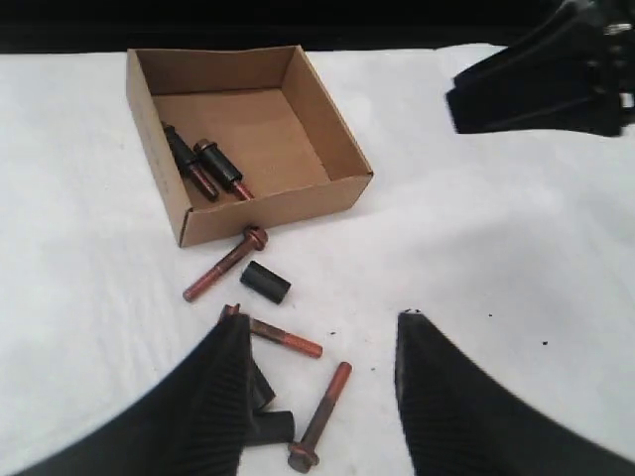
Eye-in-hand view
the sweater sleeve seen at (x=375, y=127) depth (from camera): Sweater sleeve not visible.
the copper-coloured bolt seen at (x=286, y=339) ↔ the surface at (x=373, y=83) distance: 0.318 m.
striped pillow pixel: No striped pillow in this image.
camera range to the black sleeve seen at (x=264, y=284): 0.342 m.
